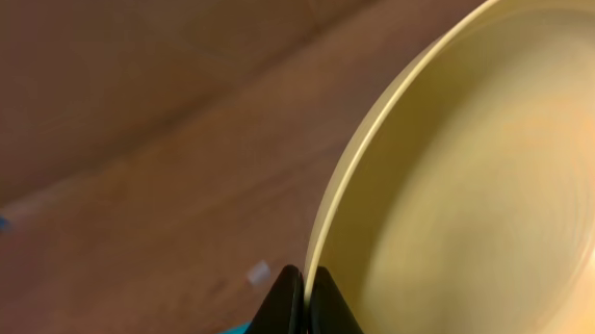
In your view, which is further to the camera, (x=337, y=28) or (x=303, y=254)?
(x=337, y=28)

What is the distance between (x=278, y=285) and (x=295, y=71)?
37.5 cm

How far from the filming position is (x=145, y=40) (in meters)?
0.373

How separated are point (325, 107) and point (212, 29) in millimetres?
156

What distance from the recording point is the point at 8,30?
12.79 inches

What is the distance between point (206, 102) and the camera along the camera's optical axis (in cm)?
48.2

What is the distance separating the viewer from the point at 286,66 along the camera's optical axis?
434 millimetres

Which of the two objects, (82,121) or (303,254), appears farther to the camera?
(82,121)

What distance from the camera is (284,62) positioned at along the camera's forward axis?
0.438 metres

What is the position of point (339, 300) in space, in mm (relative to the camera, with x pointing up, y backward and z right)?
(-29, -73, 9)

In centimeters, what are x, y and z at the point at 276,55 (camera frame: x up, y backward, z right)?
(14.6, -44.3, -2.8)

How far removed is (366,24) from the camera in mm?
398

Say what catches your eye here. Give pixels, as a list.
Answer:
- yellow-green plate [491, 162]

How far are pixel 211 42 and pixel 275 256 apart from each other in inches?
10.11

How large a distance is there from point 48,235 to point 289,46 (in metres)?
0.486

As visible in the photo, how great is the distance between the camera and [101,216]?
1.650 feet

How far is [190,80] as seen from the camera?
1.454ft

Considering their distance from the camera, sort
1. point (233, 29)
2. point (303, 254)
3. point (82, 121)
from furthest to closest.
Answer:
point (82, 121) > point (233, 29) > point (303, 254)
